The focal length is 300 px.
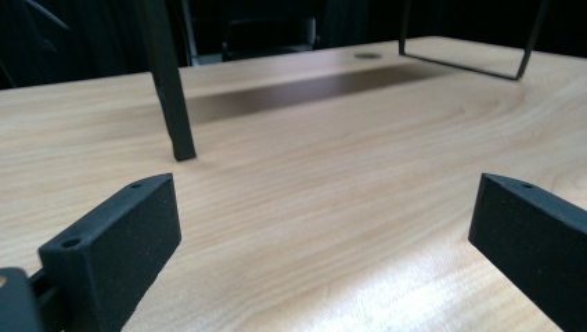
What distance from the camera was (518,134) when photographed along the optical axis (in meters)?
0.33

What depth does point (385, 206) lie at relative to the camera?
0.23 meters

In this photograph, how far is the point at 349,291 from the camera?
16.8cm

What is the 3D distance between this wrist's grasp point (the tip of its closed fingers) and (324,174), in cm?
15.6

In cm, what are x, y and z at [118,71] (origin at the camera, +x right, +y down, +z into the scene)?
(-105.8, -57.5, 180.1)

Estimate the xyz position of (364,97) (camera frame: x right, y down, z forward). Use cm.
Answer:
(10.5, -10.1, 44.2)

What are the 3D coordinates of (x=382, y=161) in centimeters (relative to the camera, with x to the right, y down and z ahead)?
(8.5, -0.5, 28.6)

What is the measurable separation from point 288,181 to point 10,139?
342 millimetres

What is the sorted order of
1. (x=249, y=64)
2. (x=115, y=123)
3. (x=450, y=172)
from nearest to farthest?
(x=450, y=172), (x=115, y=123), (x=249, y=64)

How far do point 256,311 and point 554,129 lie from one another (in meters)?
0.38

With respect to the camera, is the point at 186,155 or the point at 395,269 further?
the point at 186,155

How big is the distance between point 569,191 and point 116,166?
0.40 metres

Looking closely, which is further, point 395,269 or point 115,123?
point 115,123

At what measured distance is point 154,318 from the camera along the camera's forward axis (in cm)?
15.7

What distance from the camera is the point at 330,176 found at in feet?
0.87

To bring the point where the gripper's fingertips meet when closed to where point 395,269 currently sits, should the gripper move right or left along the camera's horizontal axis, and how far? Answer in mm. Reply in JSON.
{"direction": "right", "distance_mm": 52}

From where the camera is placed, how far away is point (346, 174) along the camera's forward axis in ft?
0.88

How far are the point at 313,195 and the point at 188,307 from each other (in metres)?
0.12

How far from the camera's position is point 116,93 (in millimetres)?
488

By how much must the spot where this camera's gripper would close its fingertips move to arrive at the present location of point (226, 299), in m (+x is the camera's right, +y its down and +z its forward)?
(-0.047, 0.066, 0.052)

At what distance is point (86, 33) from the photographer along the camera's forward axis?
166.0cm

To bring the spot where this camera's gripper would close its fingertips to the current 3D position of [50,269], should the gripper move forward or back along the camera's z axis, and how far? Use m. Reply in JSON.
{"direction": "back", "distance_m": 0.059}

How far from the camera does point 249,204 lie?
9.29 inches

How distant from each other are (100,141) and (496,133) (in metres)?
0.44

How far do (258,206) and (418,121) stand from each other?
24.0 centimetres

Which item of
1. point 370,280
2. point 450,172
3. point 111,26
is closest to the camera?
point 370,280

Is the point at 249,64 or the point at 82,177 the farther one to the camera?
the point at 249,64
